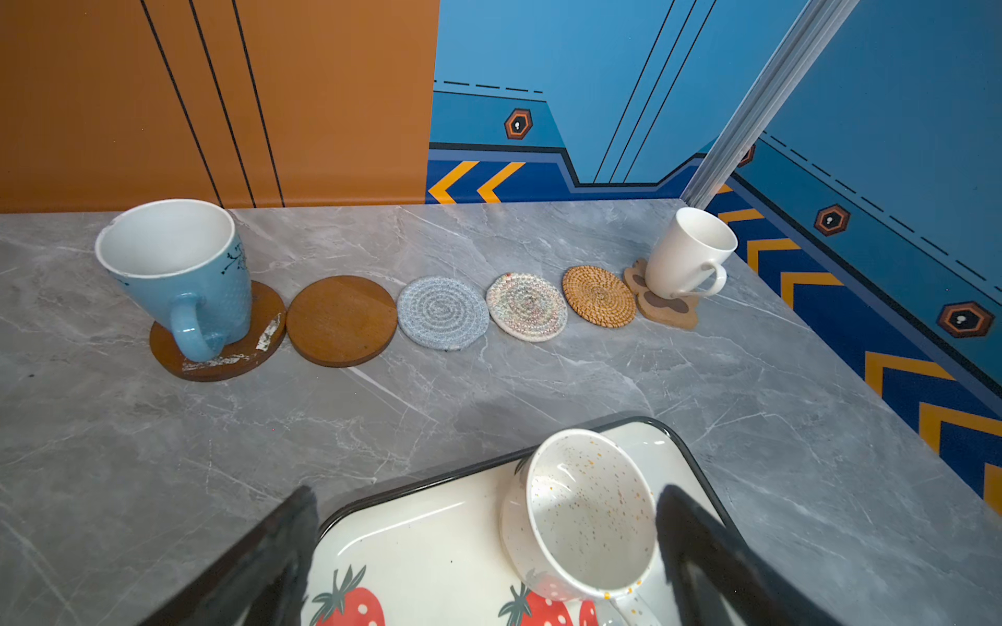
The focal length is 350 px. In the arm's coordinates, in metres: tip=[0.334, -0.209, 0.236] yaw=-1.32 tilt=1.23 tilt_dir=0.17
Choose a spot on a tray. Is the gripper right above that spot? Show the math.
Tray: pixel (412, 564)
Spot straight below the gripper: (416, 603)
Error right in the image ≈ -0.005 m
Error up in the image ≈ 0.021 m
Image right, in the arm's axes = (cos(yaw), sin(yaw)) = (cos(-1.32), sin(-1.32)) = (0.248, -0.969)
Image up, in the arm's axes = (-sin(yaw), cos(yaw)) = (0.969, 0.248)
Move = error right × image right + error up × image up = -0.005 × (0.248, -0.969) + 0.021 × (0.969, 0.248) = (0.019, 0.010) m
Goal = tip + move = (0.334, -0.209) + (0.019, 0.010) = (0.353, -0.199) m
Length of the move = √(0.019² + 0.010²) = 0.021 m
Lined up (within 0.02 m)? 0.021 ≥ 0.02, so no
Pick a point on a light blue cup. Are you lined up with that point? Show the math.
Light blue cup: pixel (168, 249)
Spot straight below the gripper: (416, 603)
Error right in the image ≈ -0.237 m
Error up in the image ≈ 0.206 m
Image right, in the arm's axes = (cos(yaw), sin(yaw)) = (cos(-1.32), sin(-1.32)) = (0.248, -0.969)
Image up, in the arm's axes = (-sin(yaw), cos(yaw)) = (0.969, 0.248)
Move = error right × image right + error up × image up = -0.237 × (0.248, -0.969) + 0.206 × (0.969, 0.248) = (0.141, 0.281) m
Goal = tip + move = (0.334, -0.209) + (0.141, 0.281) = (0.475, 0.072) m
Length of the move = √(0.141² + 0.281²) = 0.314 m
Lined up (within 0.02 m)? 0.314 ≥ 0.02, so no
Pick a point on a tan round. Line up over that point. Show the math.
Tan round: pixel (600, 298)
Spot straight below the gripper: (416, 603)
Error right in the image ≈ 0.210 m
Error up in the image ≈ 0.312 m
Image right, in the arm's axes = (cos(yaw), sin(yaw)) = (cos(-1.32), sin(-1.32)) = (0.248, -0.969)
Image up, in the arm's axes = (-sin(yaw), cos(yaw)) = (0.969, 0.248)
Move = error right × image right + error up × image up = 0.210 × (0.248, -0.969) + 0.312 × (0.969, 0.248) = (0.354, -0.126) m
Goal = tip + move = (0.334, -0.209) + (0.354, -0.126) = (0.688, -0.335) m
Length of the move = √(0.354² + (-0.126)²) = 0.376 m
Lined up to begin with (within 0.02 m)? 0.376 ≥ 0.02, so no
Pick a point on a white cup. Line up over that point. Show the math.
White cup: pixel (697, 244)
Spot straight below the gripper: (416, 603)
Error right in the image ≈ 0.290 m
Error up in the image ≈ 0.318 m
Image right, in the arm's axes = (cos(yaw), sin(yaw)) = (cos(-1.32), sin(-1.32)) = (0.248, -0.969)
Image up, in the arm's axes = (-sin(yaw), cos(yaw)) = (0.969, 0.248)
Move = error right × image right + error up × image up = 0.290 × (0.248, -0.969) + 0.318 × (0.969, 0.248) = (0.380, -0.202) m
Goal = tip + move = (0.334, -0.209) + (0.380, -0.202) = (0.714, -0.411) m
Length of the move = √(0.380² + (-0.202)²) = 0.430 m
Lined up to begin with (within 0.02 m)? 0.430 ≥ 0.02, so no
